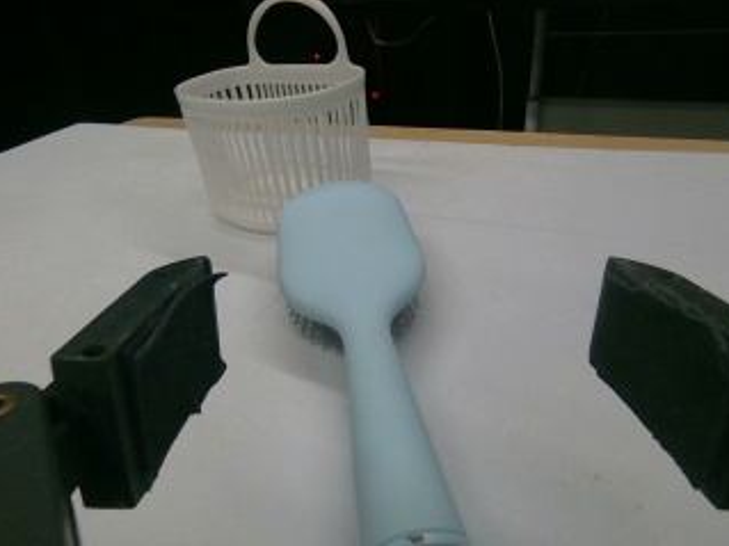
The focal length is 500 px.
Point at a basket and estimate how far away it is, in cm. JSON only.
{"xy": [273, 115], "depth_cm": 29.3}
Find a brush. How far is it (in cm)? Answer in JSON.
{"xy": [350, 254], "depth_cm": 23.4}
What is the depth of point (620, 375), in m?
0.094
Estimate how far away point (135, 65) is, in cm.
123.2
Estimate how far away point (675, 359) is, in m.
0.080
